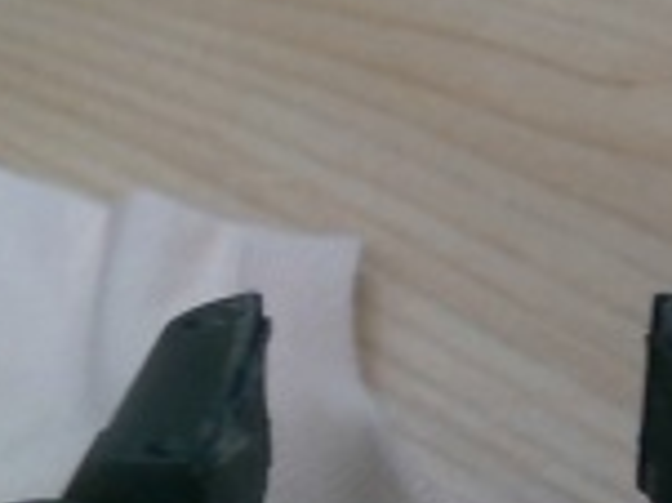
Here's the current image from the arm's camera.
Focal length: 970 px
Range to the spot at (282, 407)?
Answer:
The camera is 129 millimetres from the spot at (282, 407).
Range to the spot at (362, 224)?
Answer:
The camera is 162 millimetres from the spot at (362, 224).
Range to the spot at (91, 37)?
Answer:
The camera is 207 millimetres from the spot at (91, 37).
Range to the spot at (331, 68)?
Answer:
The camera is 188 millimetres from the spot at (331, 68).
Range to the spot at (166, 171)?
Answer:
The camera is 178 millimetres from the spot at (166, 171).
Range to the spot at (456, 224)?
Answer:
The camera is 158 millimetres from the spot at (456, 224).
